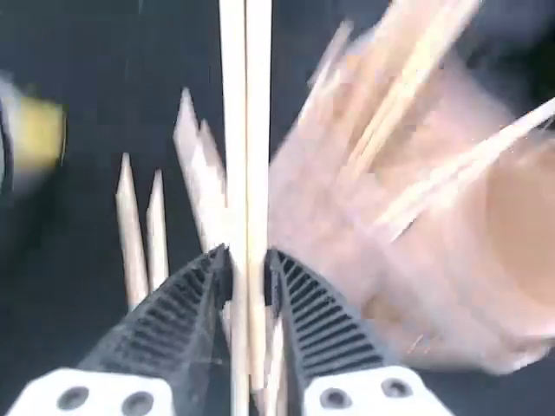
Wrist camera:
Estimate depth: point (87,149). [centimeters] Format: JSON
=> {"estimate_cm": 29.6}
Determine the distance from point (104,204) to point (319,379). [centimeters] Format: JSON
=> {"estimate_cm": 25.2}
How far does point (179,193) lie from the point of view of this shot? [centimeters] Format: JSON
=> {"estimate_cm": 30.4}
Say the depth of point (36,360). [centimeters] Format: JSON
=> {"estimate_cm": 24.8}
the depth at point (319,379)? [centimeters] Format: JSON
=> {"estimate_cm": 7.6}
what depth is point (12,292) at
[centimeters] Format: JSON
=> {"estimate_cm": 25.5}
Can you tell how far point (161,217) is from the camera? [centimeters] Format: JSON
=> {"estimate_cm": 29.5}
